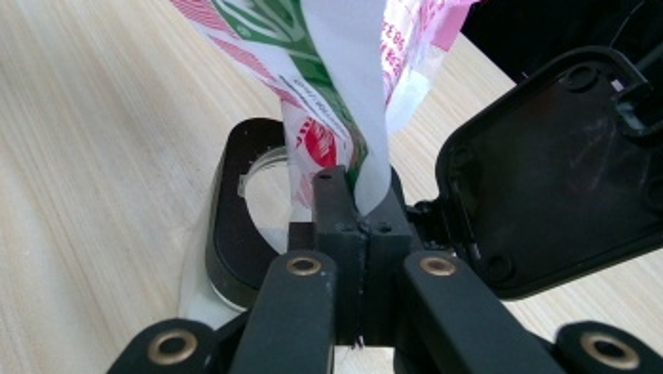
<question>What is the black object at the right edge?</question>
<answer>An open hinged lid</answer>
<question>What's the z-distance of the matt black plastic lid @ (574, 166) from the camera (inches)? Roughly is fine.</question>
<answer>Approximately 5 inches.</answer>
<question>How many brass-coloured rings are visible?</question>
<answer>Four</answer>
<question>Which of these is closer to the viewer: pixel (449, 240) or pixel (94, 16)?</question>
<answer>Should be pixel (449, 240).</answer>
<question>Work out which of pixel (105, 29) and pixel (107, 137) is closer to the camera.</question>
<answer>That's pixel (107, 137).</answer>
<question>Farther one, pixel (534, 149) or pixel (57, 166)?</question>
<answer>Pixel (57, 166) lies farther out.</answer>
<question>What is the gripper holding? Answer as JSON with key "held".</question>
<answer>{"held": "printed plastic wrapper"}</answer>
